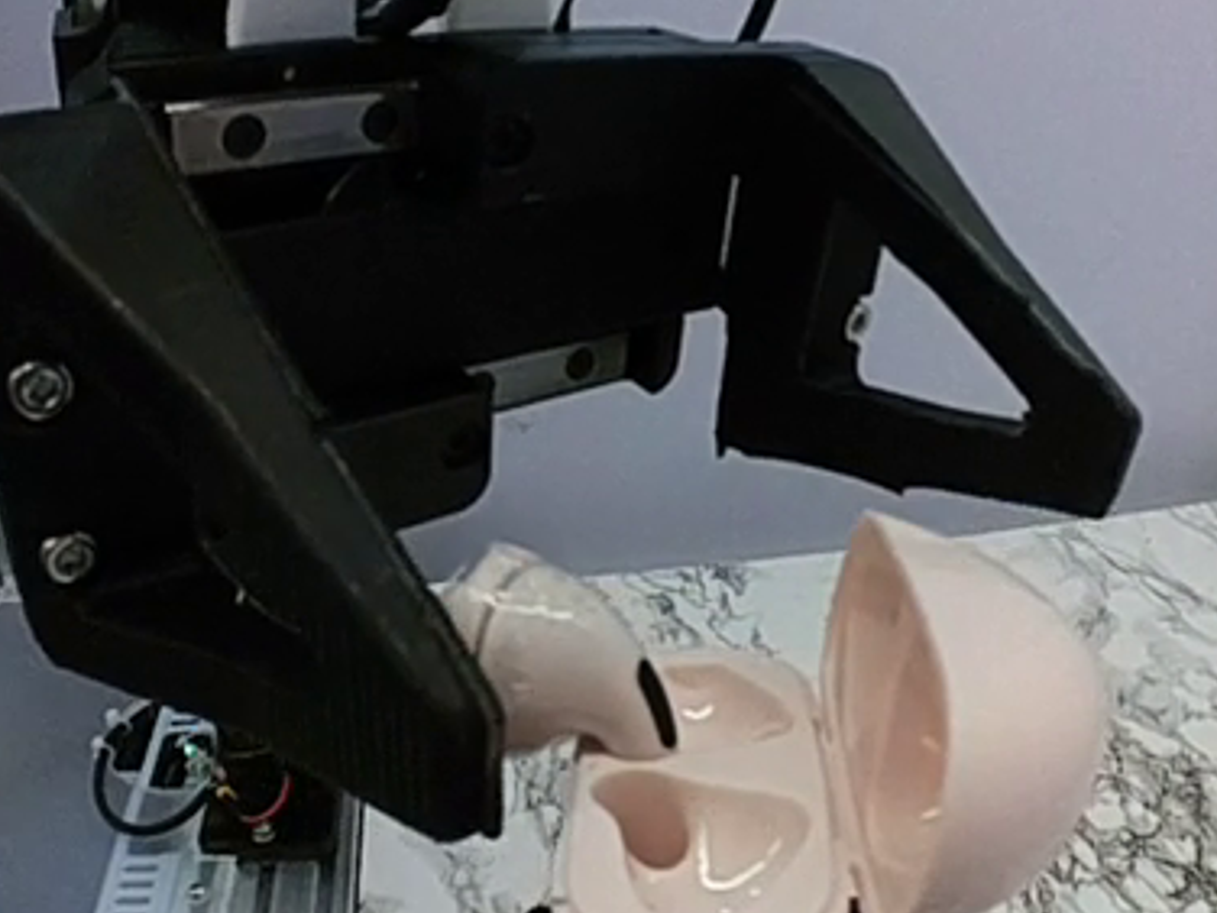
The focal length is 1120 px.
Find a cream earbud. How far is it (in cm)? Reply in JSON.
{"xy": [551, 642], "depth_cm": 8.3}
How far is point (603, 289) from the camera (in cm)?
17.5
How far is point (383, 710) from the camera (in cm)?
7.8
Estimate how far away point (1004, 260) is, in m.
0.145
